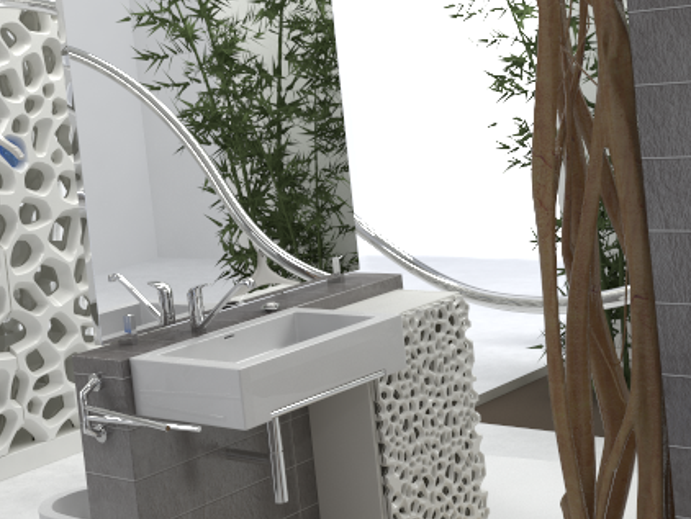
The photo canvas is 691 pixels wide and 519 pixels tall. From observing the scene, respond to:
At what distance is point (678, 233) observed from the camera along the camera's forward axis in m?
2.68

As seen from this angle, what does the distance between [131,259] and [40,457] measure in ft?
9.40

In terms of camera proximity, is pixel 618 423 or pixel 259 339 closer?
pixel 618 423

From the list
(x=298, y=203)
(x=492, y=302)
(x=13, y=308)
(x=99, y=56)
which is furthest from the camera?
(x=13, y=308)

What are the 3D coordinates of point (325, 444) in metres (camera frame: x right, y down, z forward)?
(-0.06, 0.53, 4.27)

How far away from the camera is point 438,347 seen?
434 centimetres

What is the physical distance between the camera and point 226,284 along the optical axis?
419 cm

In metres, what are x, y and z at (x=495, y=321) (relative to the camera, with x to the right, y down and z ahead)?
(0.87, 0.36, 8.75)

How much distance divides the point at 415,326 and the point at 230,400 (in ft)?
2.85

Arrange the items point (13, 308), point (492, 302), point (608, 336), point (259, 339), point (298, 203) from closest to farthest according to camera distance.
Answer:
point (608, 336), point (259, 339), point (298, 203), point (492, 302), point (13, 308)

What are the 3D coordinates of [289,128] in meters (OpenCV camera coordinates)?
(-0.17, -0.40, 4.39)

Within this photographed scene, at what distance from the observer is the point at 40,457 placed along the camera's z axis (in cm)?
651

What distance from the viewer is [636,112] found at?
2840 mm

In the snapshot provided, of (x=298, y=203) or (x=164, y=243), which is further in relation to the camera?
(x=298, y=203)

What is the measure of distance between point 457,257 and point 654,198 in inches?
337

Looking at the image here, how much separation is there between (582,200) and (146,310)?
4.53 ft

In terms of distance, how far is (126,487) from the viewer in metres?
3.78

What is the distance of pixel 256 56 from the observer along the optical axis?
14.0 ft

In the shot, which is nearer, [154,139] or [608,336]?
[608,336]

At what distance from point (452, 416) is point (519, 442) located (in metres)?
1.92

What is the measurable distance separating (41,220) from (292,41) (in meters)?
2.51

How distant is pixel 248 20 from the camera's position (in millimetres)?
4237

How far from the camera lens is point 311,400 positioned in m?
3.70
